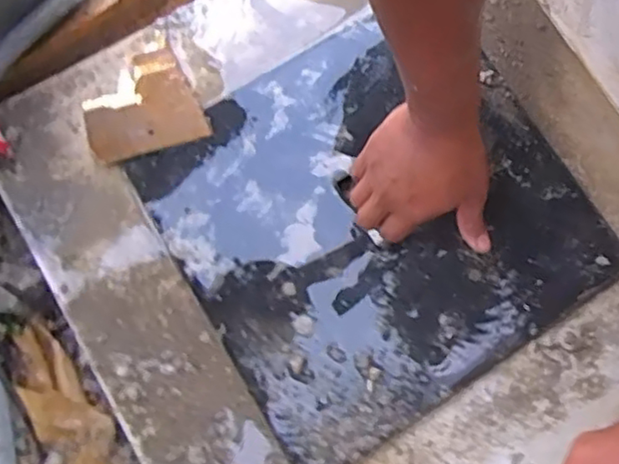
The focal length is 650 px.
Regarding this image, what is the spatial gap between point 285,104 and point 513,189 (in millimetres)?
226

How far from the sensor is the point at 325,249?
58.7cm

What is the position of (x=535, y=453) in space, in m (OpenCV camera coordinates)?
(0.192, 0.187, 0.528)

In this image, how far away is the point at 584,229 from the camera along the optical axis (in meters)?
0.542

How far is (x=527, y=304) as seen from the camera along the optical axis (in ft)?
1.779

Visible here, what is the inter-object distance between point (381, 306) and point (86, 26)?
41.4 cm

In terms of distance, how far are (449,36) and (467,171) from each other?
0.391 feet

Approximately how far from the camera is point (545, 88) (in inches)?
22.57

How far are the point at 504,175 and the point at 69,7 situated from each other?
1.497ft

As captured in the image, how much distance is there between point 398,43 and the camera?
1.263 ft

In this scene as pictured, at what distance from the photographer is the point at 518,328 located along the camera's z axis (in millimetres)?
541

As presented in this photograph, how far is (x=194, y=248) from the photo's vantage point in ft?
1.992

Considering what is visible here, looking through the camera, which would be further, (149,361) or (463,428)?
(149,361)

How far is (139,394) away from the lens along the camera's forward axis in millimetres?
601

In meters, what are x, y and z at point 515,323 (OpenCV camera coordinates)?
(0.181, 0.080, 0.543)

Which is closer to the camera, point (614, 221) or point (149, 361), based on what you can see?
point (614, 221)

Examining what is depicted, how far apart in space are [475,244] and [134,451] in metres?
0.339

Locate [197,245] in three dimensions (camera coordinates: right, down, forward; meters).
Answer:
(-0.092, 0.011, 0.607)

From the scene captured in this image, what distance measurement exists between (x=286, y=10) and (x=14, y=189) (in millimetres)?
297

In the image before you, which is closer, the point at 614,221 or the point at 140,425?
the point at 614,221

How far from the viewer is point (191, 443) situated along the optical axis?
58.4cm
